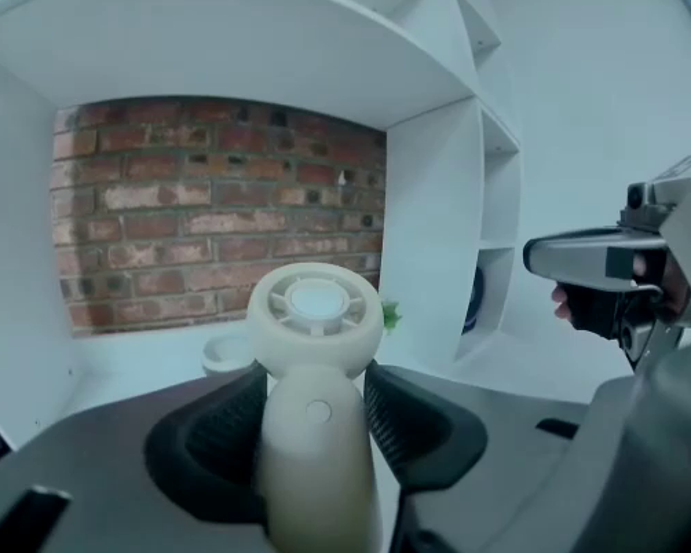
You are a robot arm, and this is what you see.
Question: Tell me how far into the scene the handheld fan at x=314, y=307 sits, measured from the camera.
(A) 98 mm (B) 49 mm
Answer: (A) 98 mm

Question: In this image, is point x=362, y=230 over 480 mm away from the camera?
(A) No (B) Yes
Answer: (B) Yes

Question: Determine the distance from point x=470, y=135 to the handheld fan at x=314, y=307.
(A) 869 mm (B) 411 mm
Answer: (B) 411 mm

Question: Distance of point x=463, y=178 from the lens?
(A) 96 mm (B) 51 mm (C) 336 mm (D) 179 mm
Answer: (C) 336 mm

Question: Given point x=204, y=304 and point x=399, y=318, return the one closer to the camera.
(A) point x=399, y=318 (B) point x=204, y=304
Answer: (B) point x=204, y=304

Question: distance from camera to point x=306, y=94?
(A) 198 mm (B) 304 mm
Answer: (B) 304 mm

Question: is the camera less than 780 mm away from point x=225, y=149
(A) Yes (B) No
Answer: (A) Yes

